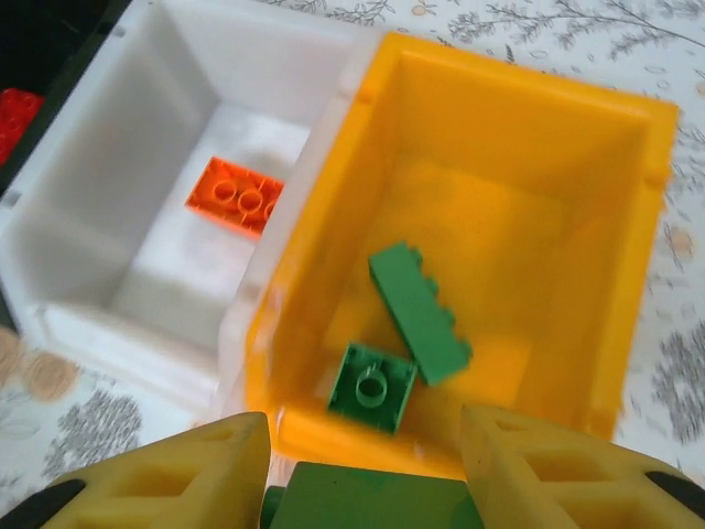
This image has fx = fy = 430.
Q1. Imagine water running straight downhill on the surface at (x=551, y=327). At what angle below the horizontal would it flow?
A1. 89 deg

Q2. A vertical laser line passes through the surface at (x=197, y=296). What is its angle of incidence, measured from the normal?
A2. 1 deg

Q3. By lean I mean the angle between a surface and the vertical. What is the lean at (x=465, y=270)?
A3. 89 deg

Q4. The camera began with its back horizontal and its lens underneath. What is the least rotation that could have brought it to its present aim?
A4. 18 deg

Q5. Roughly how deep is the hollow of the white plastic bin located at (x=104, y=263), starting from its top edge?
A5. 7.6 cm

